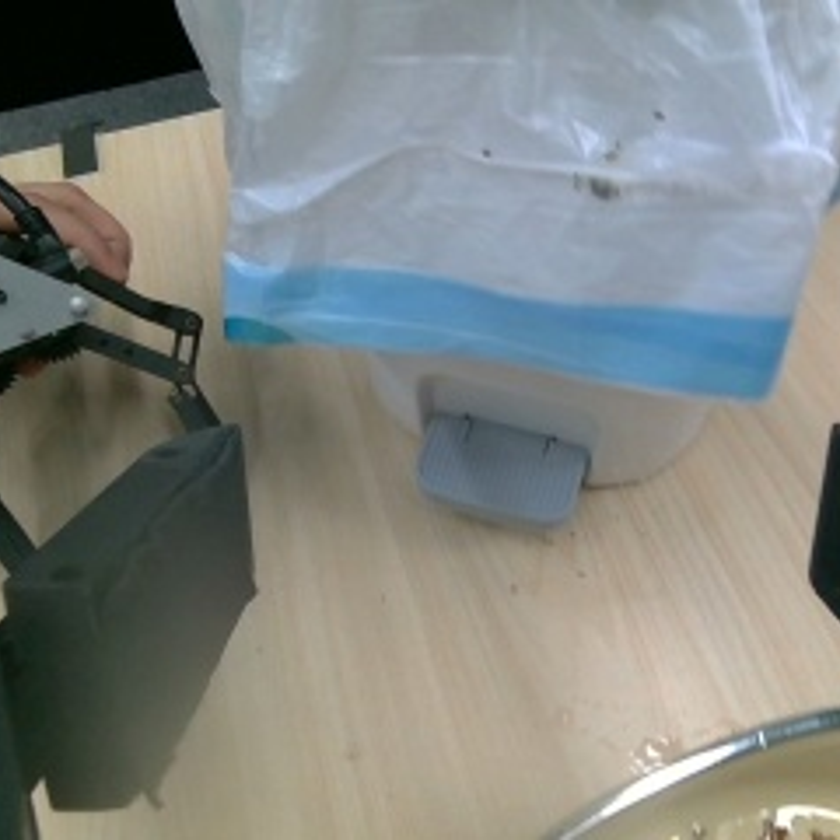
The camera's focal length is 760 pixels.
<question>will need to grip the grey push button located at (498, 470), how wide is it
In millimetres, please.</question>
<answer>about 41 mm</answer>
